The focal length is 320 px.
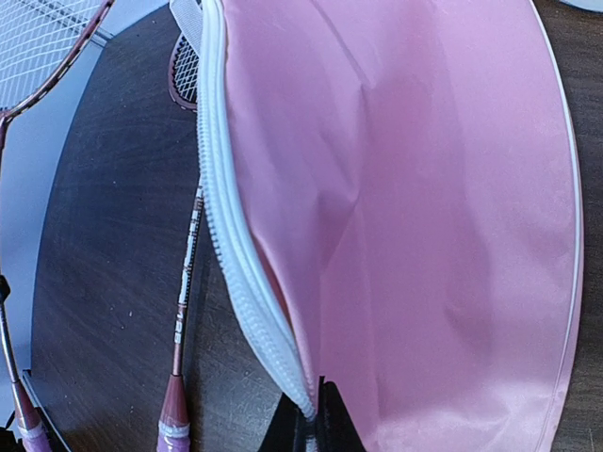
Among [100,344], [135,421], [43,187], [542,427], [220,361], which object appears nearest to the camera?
[542,427]

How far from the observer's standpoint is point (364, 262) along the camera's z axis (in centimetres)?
15.4

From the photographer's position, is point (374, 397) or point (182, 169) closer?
point (374, 397)

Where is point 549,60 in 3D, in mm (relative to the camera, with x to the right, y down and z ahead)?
(138, -93, 128)

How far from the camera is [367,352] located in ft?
0.473

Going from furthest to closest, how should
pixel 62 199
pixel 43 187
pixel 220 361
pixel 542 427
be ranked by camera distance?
pixel 43 187, pixel 62 199, pixel 220 361, pixel 542 427

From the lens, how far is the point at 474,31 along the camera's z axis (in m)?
0.150

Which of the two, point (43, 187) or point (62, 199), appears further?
point (43, 187)

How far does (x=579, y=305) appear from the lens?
109 millimetres

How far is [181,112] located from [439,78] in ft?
0.758

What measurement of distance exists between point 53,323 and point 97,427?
0.187 metres

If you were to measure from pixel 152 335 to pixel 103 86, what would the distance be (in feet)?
1.373

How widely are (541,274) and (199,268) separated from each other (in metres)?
0.217

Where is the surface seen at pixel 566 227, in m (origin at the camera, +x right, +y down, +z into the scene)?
(0.123, 0.002, 0.116)

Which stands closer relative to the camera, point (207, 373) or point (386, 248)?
point (386, 248)

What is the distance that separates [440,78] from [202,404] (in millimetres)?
269

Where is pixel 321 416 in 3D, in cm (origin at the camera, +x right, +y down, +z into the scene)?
(0.4, 4.9, 7.2)

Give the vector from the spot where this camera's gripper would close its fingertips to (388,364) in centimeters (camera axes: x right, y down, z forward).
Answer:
(3.8, 1.3, 4.8)

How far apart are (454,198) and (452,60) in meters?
0.083

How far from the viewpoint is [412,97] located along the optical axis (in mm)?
160

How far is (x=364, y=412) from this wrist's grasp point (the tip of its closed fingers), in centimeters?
6.7

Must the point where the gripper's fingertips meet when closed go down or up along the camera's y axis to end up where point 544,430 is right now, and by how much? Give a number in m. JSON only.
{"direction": "down", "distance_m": 0.048}

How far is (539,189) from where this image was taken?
124 millimetres

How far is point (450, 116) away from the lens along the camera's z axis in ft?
0.488

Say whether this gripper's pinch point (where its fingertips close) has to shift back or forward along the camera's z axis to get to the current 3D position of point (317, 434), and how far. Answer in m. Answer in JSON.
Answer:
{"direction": "back", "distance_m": 0.025}

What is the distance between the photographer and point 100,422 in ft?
0.888

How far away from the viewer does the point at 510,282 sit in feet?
0.409
